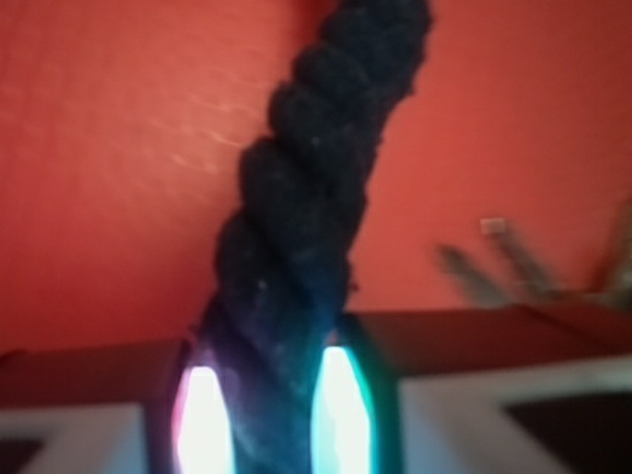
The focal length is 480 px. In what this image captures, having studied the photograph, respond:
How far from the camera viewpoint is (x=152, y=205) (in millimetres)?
113

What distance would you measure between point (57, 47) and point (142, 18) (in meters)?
0.021

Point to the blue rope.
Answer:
[318,186]

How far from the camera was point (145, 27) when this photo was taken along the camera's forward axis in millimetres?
109

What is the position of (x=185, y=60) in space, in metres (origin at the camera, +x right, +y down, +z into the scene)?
(-0.031, -0.043, 0.112)

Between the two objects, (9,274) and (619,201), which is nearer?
(9,274)

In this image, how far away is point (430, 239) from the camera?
0.429 ft

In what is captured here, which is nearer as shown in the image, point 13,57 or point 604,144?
point 13,57

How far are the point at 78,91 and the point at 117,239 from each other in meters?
0.036

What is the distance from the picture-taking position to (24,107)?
0.103 m

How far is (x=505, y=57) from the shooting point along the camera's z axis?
0.436 ft

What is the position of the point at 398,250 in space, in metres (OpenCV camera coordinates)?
(0.022, 0.004, 0.129)

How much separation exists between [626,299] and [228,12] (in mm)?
136

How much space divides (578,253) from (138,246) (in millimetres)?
121

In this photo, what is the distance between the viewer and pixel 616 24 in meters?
0.142

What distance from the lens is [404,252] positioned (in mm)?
129

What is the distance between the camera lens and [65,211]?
0.108 m

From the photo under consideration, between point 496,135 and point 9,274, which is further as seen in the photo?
point 496,135
